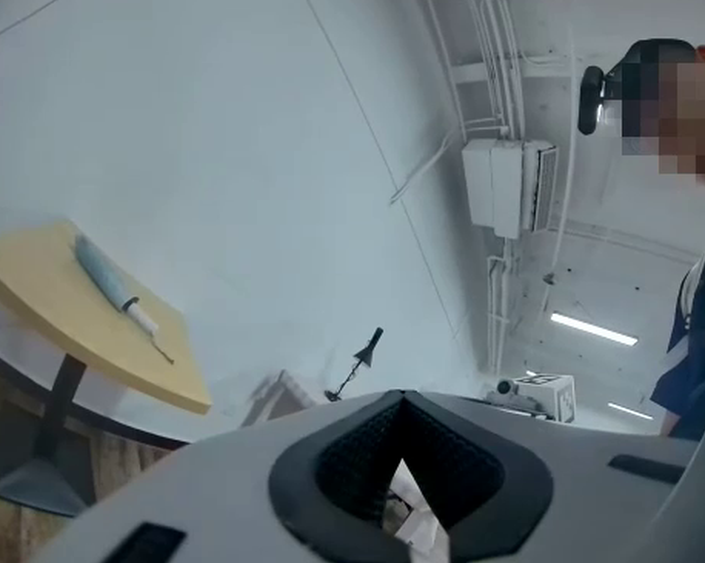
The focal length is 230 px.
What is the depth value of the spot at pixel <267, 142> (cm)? 94.6 centimetres
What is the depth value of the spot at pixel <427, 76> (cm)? 137.3 centimetres
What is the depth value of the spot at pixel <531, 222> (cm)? 172.7 centimetres
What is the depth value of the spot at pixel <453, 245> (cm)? 238.9 centimetres
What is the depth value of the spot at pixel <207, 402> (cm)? 51.2 centimetres
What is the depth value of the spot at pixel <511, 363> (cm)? 563.6 centimetres
